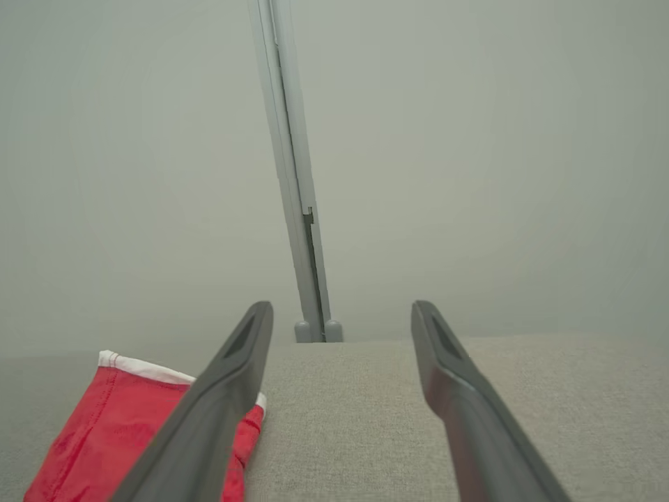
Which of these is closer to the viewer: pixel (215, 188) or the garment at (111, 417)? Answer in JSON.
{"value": "garment at (111, 417)"}
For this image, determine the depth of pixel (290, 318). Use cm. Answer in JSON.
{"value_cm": 78.8}
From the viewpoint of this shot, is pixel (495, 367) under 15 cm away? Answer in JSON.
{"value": false}
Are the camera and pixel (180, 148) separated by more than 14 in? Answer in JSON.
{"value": true}
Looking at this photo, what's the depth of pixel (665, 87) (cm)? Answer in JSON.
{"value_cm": 56.2}
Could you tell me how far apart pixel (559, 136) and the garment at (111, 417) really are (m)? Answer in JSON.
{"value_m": 0.744}
